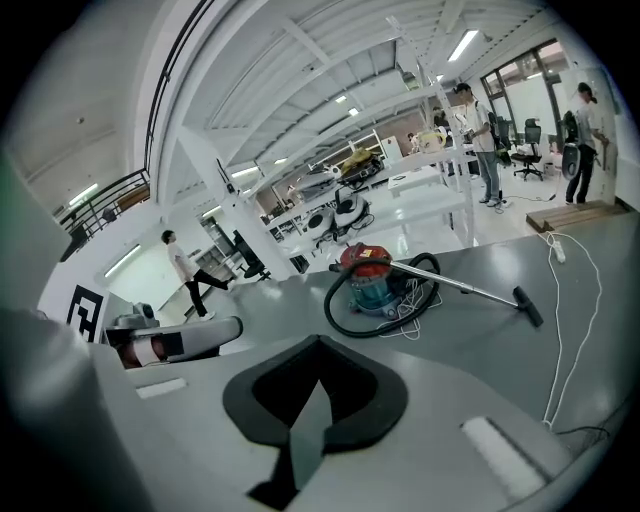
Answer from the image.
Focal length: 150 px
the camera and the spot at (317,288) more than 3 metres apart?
No.
